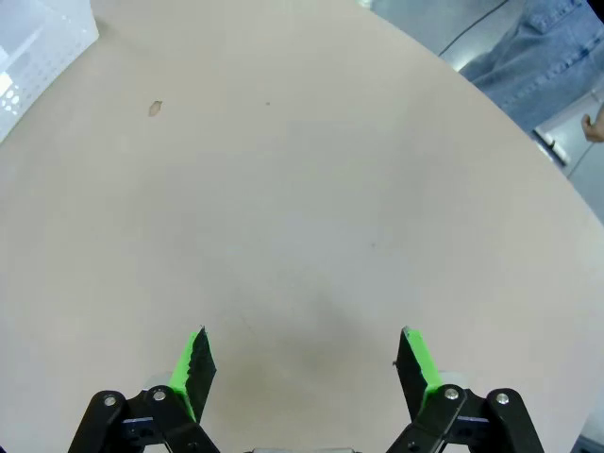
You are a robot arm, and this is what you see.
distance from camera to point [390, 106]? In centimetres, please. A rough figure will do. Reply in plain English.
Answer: That's 29 centimeters.
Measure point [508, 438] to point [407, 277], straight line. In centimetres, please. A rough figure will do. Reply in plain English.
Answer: 20 centimeters
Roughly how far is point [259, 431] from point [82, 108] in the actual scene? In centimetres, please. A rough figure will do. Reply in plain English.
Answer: I'd say 31 centimeters.
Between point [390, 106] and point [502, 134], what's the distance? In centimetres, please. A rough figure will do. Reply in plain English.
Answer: Looks like 13 centimeters.
